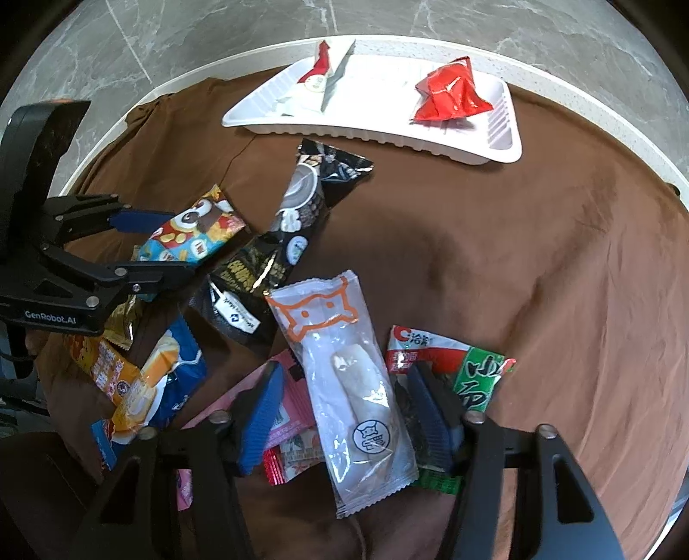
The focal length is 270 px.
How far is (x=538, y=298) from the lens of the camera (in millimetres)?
130

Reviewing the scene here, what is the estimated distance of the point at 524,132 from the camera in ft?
0.602

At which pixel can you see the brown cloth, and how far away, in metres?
(538, 267), 0.137 metres

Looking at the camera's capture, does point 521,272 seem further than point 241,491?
Yes

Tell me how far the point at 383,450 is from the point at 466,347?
5.9 centimetres

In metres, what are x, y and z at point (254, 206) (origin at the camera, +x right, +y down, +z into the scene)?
(-0.069, -0.069, 0.185)

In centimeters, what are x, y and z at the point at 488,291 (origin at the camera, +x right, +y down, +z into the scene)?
(8.3, -0.3, 13.8)

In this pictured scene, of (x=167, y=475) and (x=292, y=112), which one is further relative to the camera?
(x=292, y=112)

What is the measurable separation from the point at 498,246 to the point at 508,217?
28 millimetres

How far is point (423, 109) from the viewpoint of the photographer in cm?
18.5

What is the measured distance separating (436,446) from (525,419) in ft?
0.258

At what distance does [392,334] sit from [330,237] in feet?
0.239

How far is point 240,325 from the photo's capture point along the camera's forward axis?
0.129 meters

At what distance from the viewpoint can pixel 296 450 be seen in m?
0.108

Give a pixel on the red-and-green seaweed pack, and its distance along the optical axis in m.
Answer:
(465, 371), 0.105 m

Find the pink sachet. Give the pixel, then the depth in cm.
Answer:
(283, 414), 11.3 cm

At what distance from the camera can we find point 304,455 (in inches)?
4.22

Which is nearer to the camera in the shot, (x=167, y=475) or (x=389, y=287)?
(x=167, y=475)

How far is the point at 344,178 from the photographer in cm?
14.8

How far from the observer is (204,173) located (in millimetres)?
215
